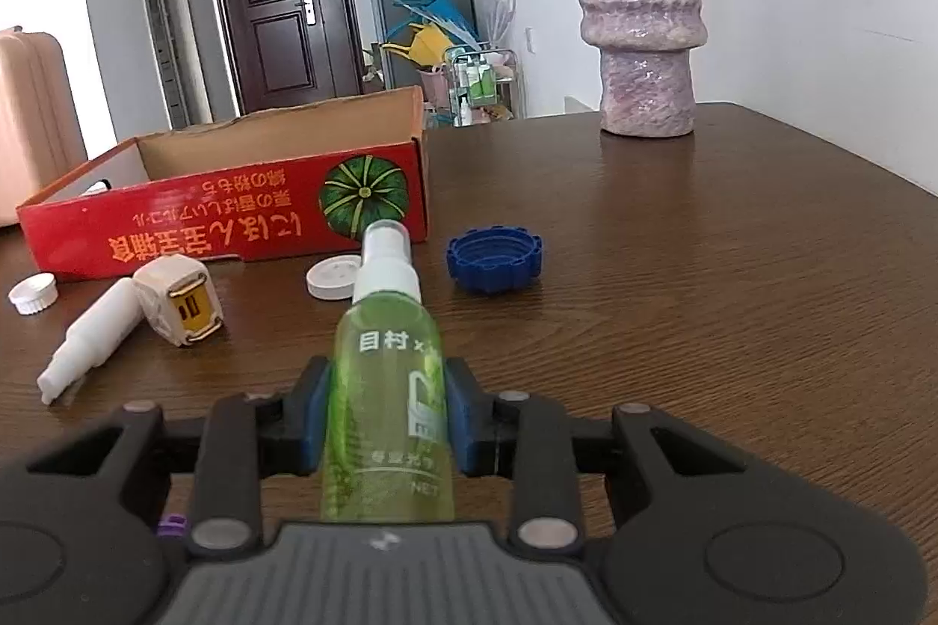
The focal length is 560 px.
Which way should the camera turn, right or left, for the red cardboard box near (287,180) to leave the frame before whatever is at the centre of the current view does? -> right
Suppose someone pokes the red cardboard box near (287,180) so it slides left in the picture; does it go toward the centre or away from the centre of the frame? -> away from the centre
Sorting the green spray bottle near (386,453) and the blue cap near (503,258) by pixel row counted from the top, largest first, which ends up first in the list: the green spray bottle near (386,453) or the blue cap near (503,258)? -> the green spray bottle
